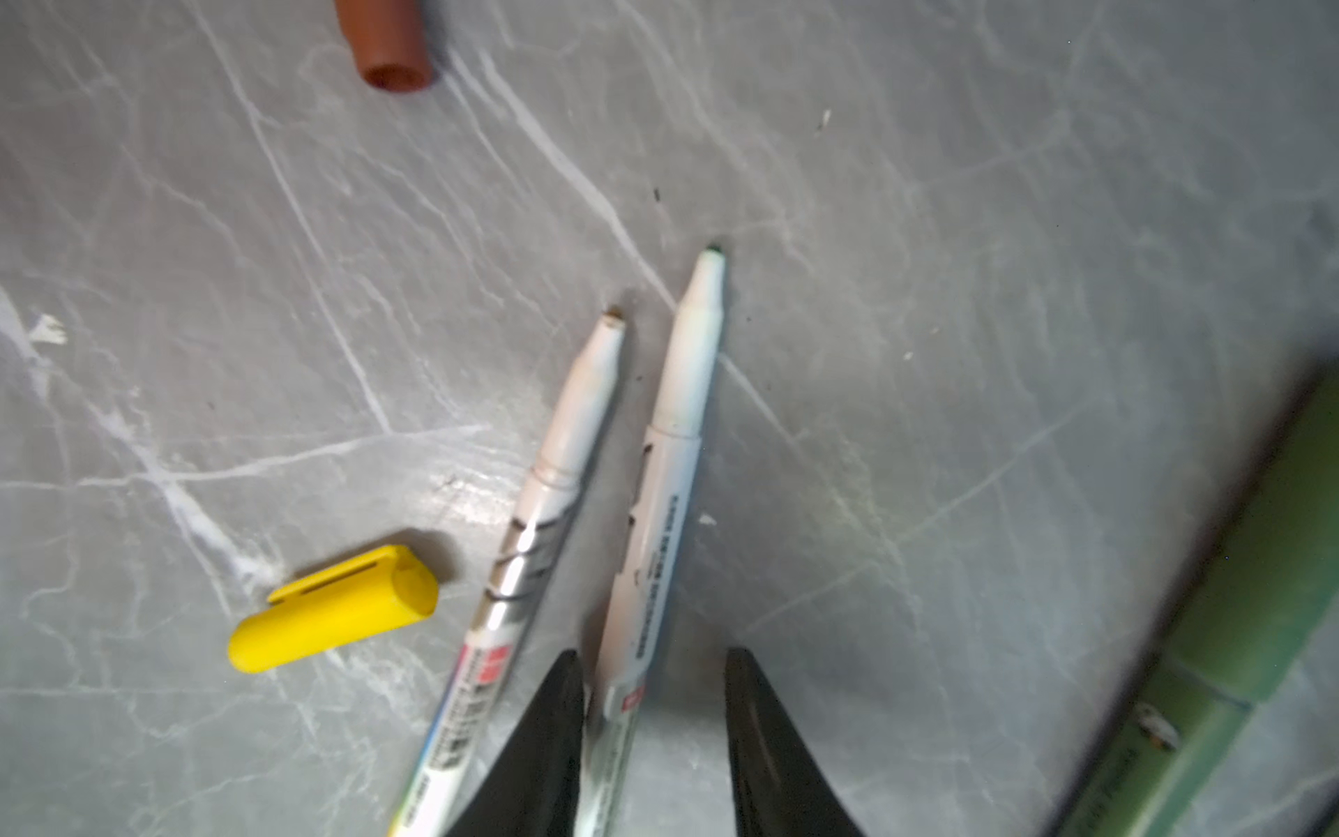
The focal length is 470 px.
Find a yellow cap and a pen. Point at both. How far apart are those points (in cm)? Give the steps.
Yellow cap: at (374, 594), depth ≈ 8.7 cm
Pen: at (532, 542), depth ≈ 9.2 cm
Offset across the image ≈ 2.9 cm
Depth offset = 9.2 - 8.7 = 0.5 cm
Distance = √(offset across the image² + depth offset²) = √(2.9² + 0.5²) = 2.9 cm
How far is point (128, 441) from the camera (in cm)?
9.7
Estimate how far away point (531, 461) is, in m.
0.09
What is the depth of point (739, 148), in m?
0.08
